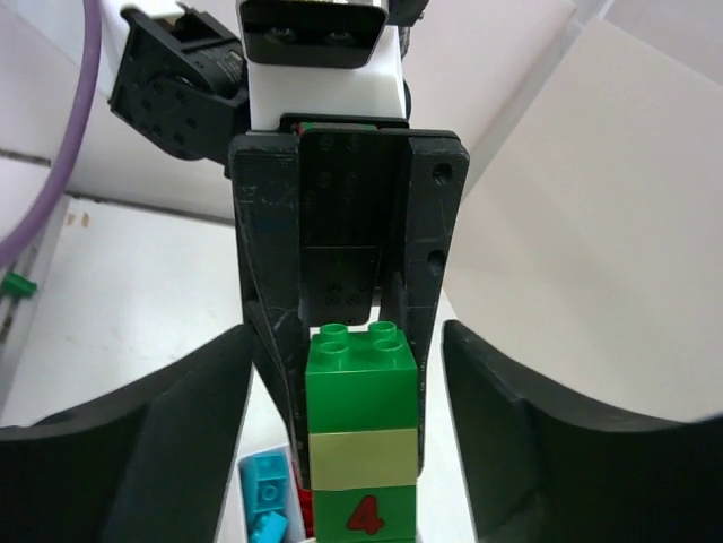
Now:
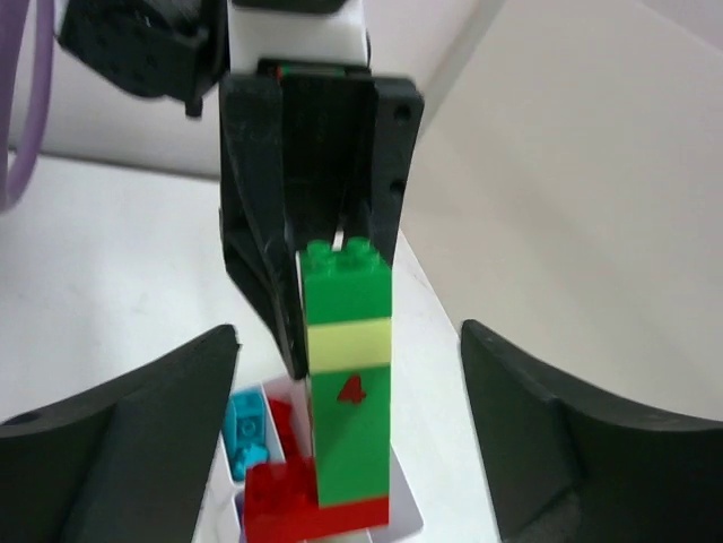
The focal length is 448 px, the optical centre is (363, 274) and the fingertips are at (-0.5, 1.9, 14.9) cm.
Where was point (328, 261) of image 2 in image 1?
[337, 351]
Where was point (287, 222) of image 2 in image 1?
[302, 298]
